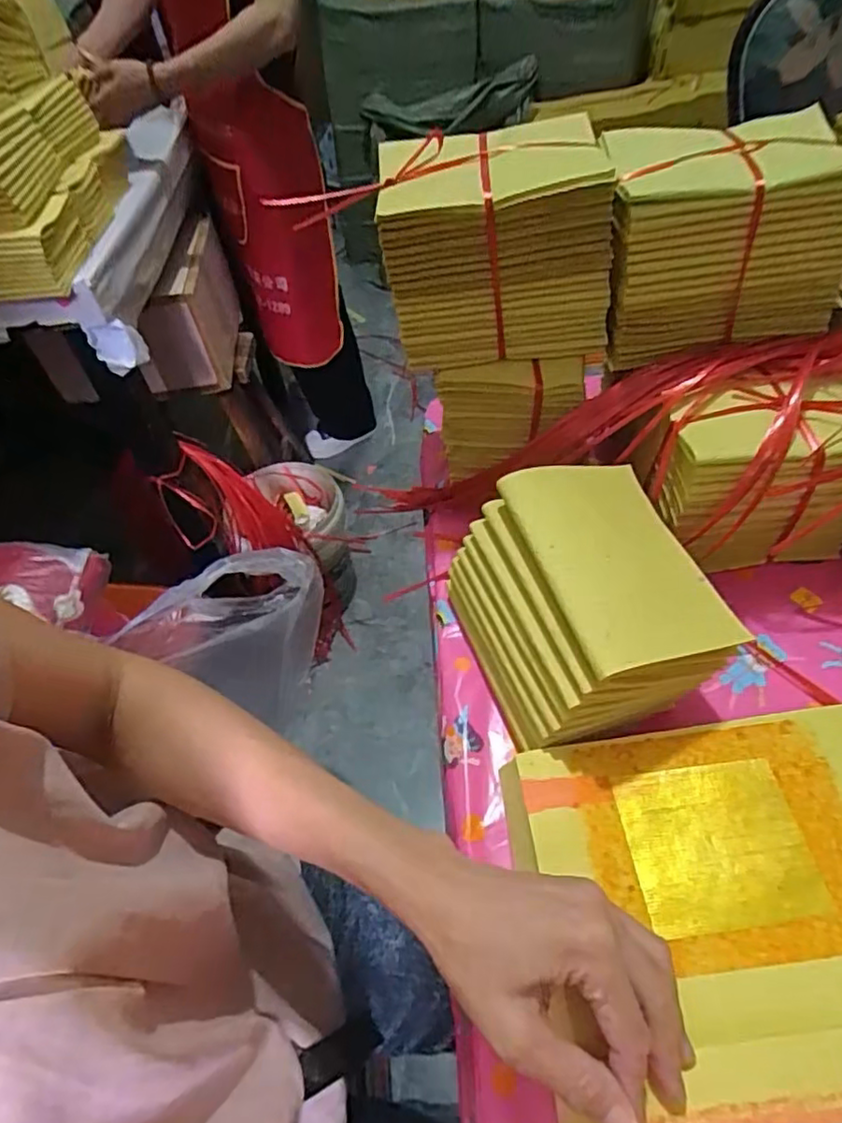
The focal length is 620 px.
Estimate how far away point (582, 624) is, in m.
0.377
